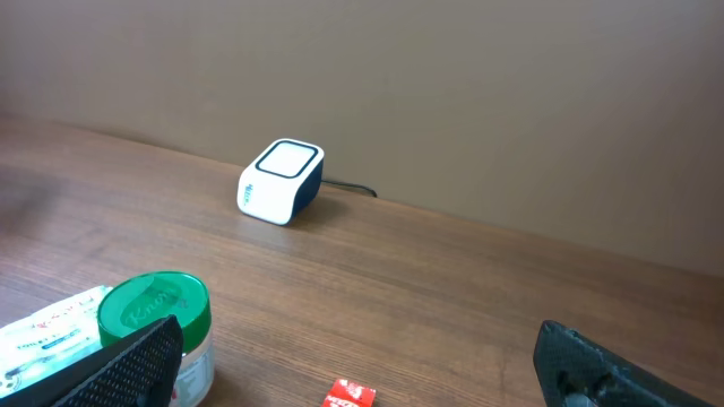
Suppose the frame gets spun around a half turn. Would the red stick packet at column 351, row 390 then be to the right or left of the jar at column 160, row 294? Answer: Left.
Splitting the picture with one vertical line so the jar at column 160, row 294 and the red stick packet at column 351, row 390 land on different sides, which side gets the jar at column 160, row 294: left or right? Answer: Left.
